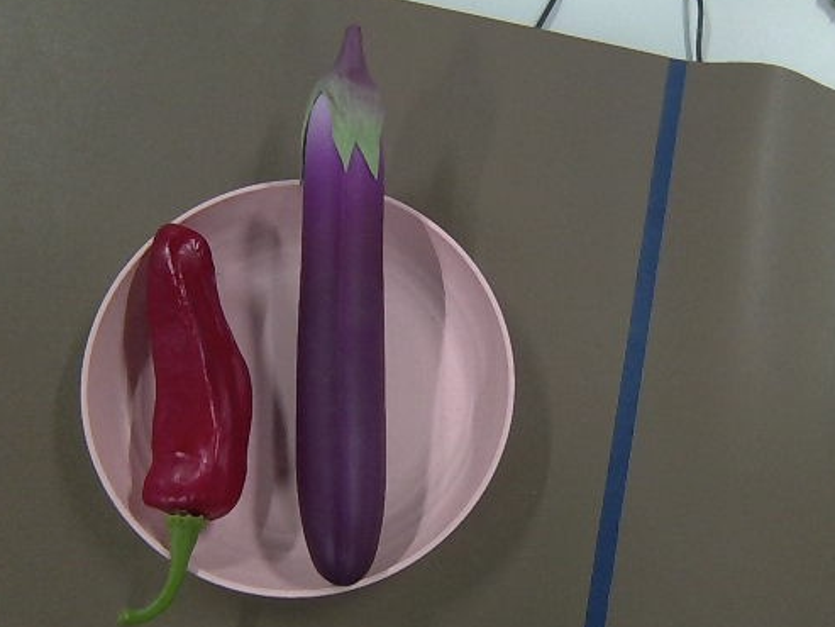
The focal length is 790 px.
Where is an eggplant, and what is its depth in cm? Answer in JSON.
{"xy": [339, 338], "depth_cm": 34.9}
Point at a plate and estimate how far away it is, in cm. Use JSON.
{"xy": [447, 339], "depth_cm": 39.6}
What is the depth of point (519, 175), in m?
0.42
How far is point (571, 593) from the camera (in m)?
0.38
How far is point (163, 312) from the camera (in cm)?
35.3
